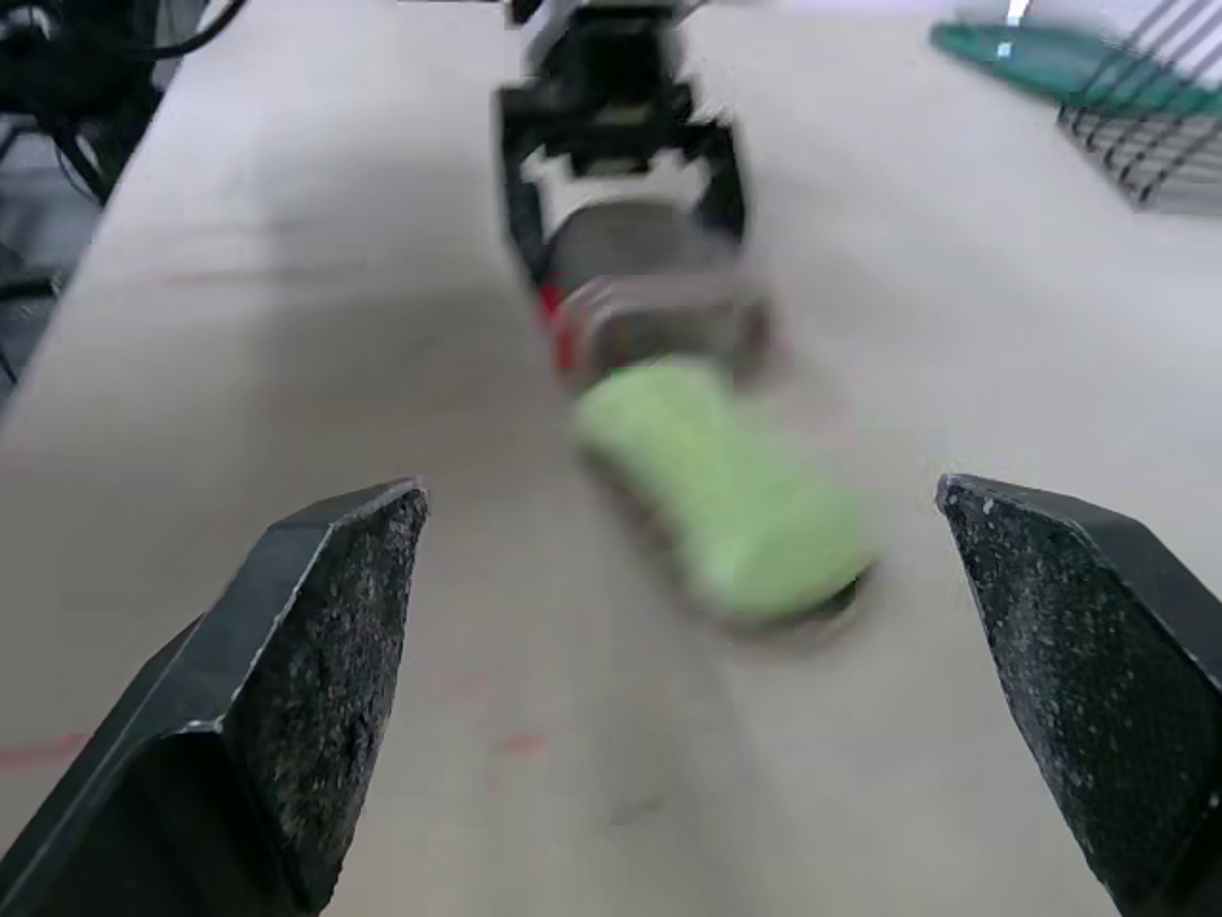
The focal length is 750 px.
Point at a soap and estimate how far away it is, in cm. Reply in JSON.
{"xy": [728, 497], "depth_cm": 18.7}
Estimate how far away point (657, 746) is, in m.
0.161
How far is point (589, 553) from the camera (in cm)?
20.3
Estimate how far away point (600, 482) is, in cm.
22.7
